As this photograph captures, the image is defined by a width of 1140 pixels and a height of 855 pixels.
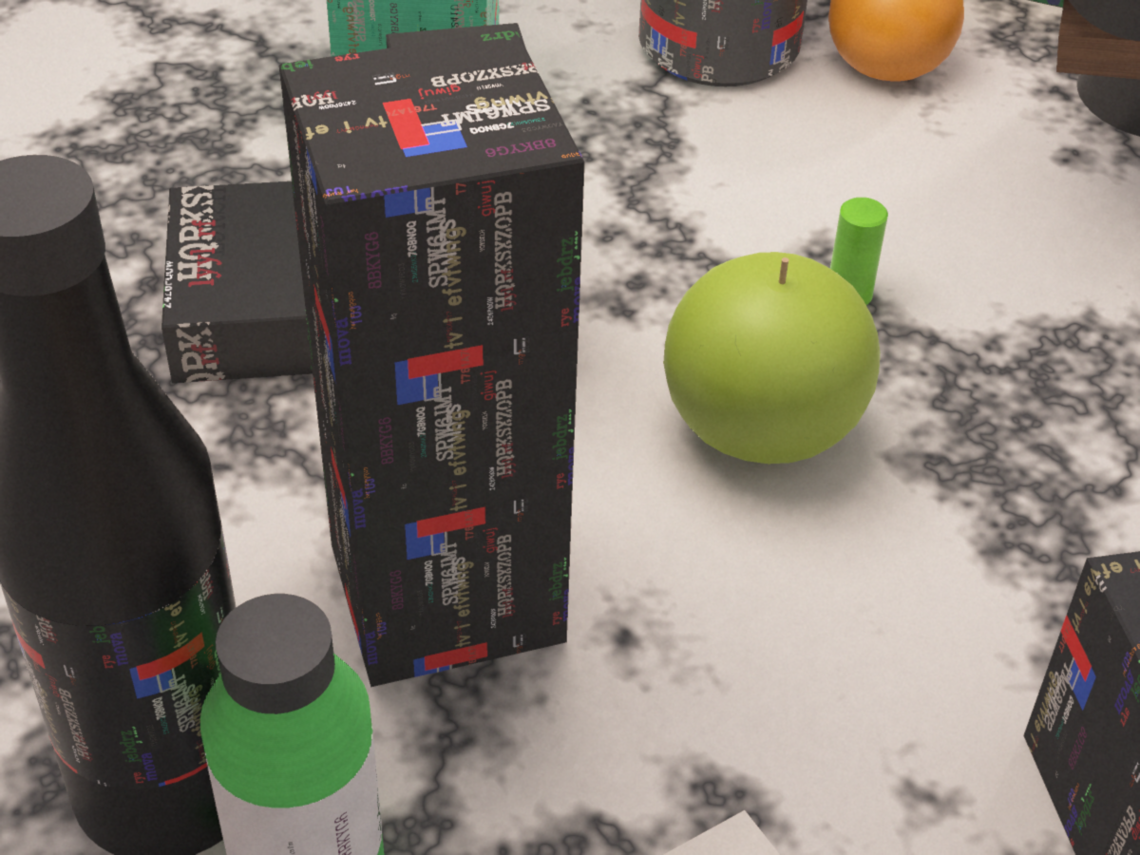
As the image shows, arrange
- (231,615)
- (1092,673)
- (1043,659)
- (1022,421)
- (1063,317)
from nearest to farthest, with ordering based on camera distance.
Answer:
(231,615) < (1092,673) < (1043,659) < (1022,421) < (1063,317)

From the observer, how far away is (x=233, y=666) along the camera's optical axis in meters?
0.448

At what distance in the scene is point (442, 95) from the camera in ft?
1.544

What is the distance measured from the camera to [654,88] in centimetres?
83.2

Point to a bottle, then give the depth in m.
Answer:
(104,529), 0.431 m

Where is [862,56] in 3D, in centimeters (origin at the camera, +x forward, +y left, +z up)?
(81.7, -13.7, 17.4)

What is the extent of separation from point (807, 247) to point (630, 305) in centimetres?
8.7

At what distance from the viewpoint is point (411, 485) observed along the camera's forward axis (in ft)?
1.697

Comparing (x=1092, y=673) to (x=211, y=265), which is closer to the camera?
(x=1092, y=673)

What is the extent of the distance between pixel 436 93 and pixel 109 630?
0.167 meters

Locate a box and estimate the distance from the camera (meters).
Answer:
(234, 284), 0.677 meters

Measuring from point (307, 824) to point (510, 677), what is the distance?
12.1 cm

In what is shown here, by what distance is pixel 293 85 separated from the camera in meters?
0.472

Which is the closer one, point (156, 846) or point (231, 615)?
point (231, 615)

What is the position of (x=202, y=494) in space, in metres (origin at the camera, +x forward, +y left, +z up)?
(0.451, 0.095, -0.017)

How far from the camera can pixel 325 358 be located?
1.683 ft

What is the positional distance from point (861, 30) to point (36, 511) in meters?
0.508

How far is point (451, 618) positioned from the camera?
56.6cm

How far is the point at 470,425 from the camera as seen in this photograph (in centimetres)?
50.7
